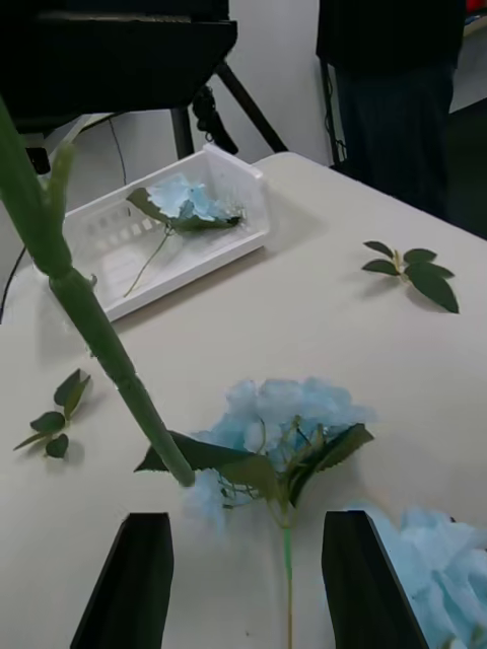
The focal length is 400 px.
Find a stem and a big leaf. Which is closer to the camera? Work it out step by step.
Stem: at (167, 233), depth ≈ 79.8 cm
Big leaf: at (342, 447), depth ≈ 33.9 cm
Compare the depths: 33.9 < 79.8
Closer: big leaf
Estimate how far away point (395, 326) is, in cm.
46.9
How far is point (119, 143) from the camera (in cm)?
200.1
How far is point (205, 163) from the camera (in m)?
0.791
